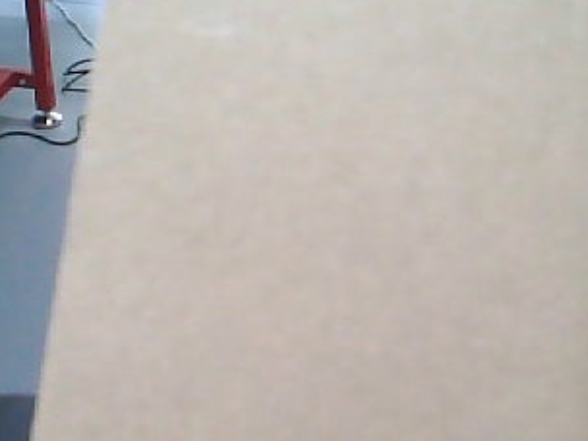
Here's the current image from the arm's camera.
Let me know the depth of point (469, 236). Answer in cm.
8.0 cm.

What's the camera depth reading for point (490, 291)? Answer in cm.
7.9 cm.

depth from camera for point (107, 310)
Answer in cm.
8.0 cm.

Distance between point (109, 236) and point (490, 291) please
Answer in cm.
3.2 cm.

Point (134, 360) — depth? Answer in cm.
7.9 cm.

